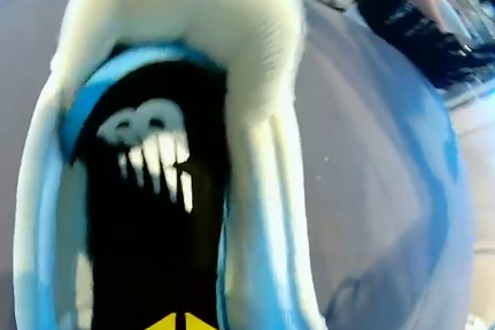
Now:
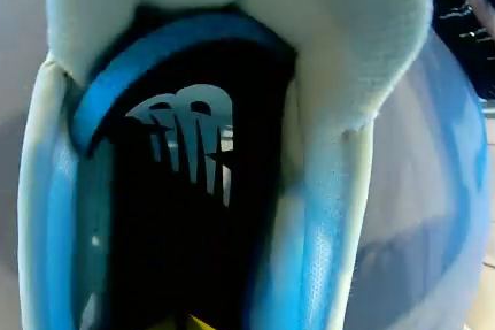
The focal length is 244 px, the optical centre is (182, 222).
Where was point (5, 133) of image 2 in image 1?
out of view
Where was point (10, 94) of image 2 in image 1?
out of view
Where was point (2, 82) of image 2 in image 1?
out of view
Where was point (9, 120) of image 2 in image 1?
out of view
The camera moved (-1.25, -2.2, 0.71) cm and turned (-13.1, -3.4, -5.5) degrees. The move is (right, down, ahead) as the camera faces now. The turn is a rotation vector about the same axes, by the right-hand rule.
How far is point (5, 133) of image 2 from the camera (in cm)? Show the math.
In image 1: out of view, so can't triangulate
Depth ≈ 10.9 cm
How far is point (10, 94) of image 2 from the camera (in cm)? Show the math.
In image 1: out of view, so can't triangulate
Depth ≈ 10.5 cm
